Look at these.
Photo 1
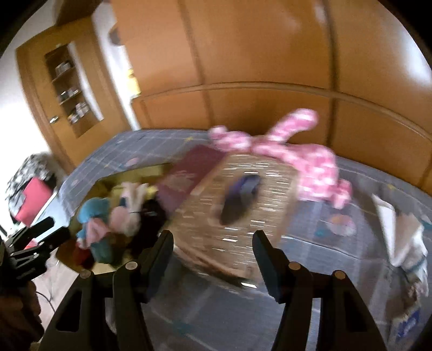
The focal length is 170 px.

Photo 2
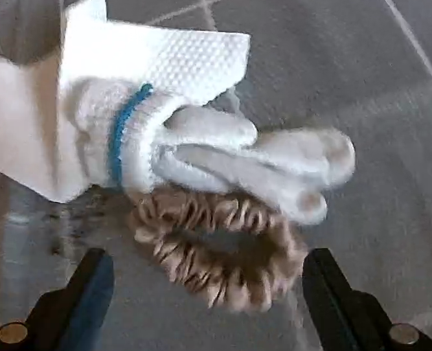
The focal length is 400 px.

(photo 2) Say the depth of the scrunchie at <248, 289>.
about 16.3 cm

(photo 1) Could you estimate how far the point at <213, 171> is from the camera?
about 22.5 cm

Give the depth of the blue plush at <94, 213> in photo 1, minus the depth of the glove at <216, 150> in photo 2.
13.6 cm

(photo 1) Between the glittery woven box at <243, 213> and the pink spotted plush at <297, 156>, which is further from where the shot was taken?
the pink spotted plush

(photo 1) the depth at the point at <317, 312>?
about 14.4 cm

